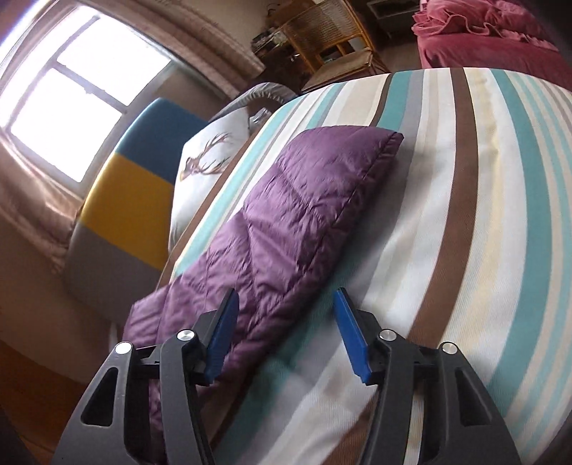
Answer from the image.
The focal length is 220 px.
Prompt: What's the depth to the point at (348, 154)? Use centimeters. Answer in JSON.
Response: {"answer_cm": 13.7}

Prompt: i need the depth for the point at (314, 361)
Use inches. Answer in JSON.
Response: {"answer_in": 4.2}

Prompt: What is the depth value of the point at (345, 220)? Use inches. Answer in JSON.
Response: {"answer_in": 4.9}

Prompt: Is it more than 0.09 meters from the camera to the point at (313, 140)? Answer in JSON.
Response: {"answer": true}

